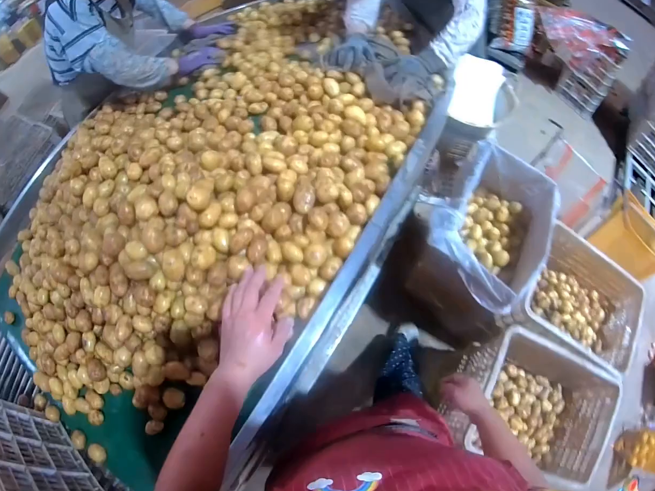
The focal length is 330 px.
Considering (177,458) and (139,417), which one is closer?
(177,458)

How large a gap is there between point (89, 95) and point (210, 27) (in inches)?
17.85

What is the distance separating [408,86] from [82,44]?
86.0cm

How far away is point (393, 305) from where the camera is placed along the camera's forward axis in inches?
51.26

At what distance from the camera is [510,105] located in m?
0.991

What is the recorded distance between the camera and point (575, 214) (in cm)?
85.5

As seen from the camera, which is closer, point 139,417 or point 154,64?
point 139,417

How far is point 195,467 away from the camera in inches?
12.70

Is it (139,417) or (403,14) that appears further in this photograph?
(403,14)

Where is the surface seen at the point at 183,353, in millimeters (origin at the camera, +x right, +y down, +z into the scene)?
(-265, 202, 546)

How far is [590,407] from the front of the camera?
735mm

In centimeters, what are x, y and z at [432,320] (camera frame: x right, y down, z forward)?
(41.2, 29.3, 122.4)

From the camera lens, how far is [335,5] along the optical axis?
1.033 meters

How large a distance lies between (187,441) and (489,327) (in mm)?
1021

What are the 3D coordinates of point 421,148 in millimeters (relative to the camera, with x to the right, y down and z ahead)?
(206, -210, 673)

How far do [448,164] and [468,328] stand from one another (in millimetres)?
935

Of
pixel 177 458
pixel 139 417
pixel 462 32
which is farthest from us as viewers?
pixel 462 32

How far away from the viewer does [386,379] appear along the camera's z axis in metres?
0.956

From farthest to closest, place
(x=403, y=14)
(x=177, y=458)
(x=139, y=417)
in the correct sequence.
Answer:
1. (x=403, y=14)
2. (x=139, y=417)
3. (x=177, y=458)

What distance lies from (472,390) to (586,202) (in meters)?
0.737

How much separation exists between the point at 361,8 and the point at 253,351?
3.172ft

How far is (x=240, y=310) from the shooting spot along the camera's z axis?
0.444 meters

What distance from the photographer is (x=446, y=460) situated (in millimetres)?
258
